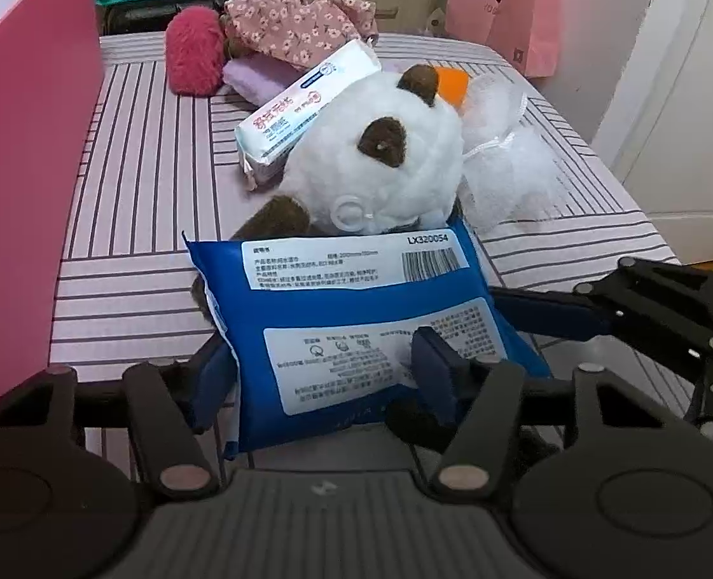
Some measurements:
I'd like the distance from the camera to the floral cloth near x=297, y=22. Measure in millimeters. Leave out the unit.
232

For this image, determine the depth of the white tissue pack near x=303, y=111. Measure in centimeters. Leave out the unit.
19.6

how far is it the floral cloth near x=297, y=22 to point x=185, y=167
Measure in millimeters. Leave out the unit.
103

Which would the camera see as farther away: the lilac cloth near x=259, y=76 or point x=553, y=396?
lilac cloth near x=259, y=76

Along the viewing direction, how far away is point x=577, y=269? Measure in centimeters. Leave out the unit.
23.4

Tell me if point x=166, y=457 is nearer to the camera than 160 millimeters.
yes

